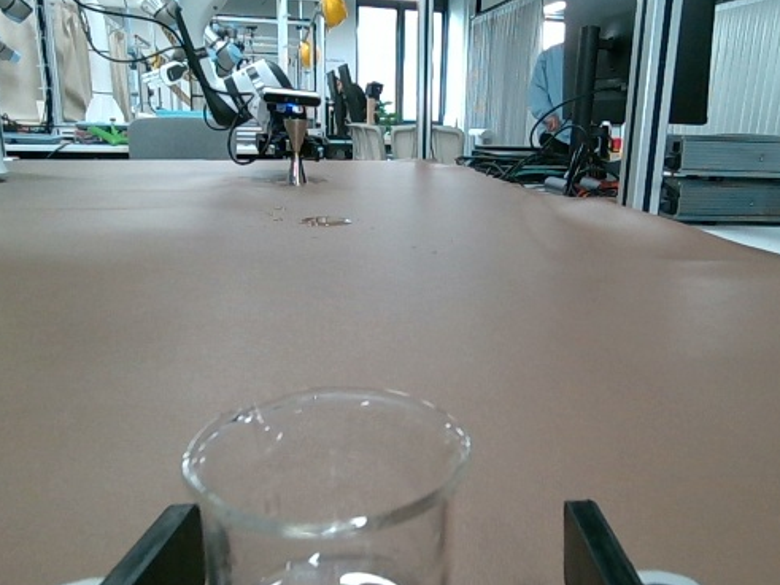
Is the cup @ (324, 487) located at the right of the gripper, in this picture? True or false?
false
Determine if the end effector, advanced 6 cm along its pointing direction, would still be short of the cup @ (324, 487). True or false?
false
